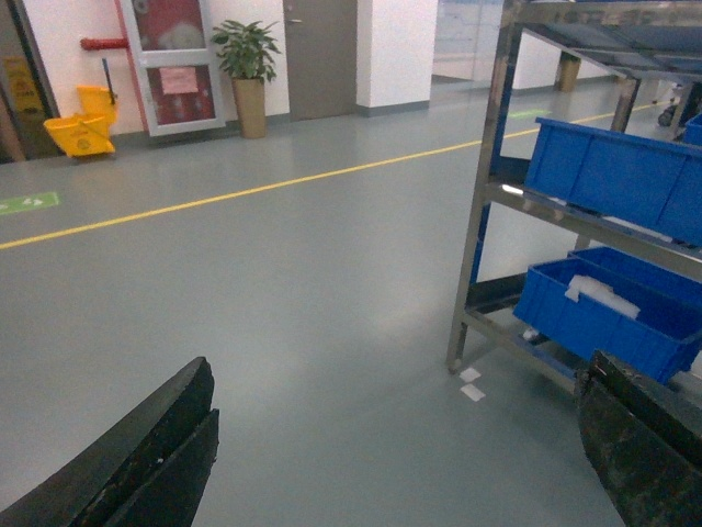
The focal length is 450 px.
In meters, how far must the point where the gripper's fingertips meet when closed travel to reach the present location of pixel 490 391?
1.456

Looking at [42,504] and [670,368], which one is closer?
[42,504]

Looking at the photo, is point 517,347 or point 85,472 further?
point 517,347

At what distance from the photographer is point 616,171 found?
94.8 cm

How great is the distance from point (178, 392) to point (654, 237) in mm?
1029

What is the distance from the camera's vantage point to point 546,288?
1.244m

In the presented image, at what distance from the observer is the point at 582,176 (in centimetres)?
100.5

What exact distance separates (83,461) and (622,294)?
153.8 centimetres

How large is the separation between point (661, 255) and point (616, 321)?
30.5 centimetres

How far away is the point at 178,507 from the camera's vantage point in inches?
3.34

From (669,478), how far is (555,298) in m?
1.256

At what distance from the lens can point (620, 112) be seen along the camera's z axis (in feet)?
4.844

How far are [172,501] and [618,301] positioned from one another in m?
1.254

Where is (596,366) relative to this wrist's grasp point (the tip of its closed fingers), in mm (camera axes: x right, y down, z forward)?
(41, -3, -7)

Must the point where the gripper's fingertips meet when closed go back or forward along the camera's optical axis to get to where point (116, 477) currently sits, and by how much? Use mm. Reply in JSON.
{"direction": "back", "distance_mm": 32}

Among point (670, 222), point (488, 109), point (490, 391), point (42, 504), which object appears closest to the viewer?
point (42, 504)

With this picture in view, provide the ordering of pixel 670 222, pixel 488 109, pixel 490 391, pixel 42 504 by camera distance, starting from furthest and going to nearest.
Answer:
pixel 490 391
pixel 488 109
pixel 670 222
pixel 42 504

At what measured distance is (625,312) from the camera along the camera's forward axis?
43.94 inches

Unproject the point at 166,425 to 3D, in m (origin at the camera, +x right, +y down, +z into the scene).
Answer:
(-0.035, 0.027, 0.079)

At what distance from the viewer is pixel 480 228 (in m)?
1.213

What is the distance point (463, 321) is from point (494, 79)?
68.6 centimetres

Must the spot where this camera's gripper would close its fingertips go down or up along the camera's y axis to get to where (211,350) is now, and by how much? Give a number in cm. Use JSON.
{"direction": "down", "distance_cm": 25.3}

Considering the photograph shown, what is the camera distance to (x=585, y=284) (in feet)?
3.842

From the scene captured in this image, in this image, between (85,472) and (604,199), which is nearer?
(85,472)

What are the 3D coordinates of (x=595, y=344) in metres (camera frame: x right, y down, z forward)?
(0.614, 0.184, 1.164)

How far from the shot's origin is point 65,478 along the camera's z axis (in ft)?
0.219

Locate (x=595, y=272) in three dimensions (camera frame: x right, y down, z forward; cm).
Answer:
(74.4, -0.5, 141.1)
